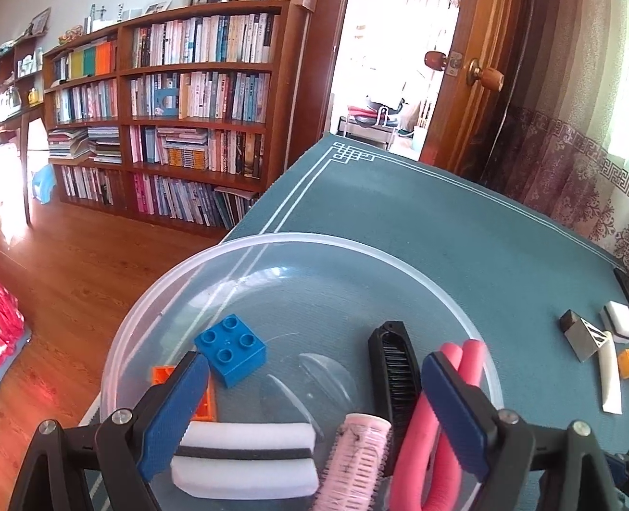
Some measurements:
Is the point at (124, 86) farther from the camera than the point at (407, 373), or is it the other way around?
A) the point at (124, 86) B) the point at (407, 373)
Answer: A
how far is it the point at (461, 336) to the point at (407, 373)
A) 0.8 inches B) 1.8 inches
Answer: B
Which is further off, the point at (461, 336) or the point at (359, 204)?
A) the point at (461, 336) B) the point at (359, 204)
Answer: B
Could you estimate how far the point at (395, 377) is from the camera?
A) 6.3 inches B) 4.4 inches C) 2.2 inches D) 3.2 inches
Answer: A
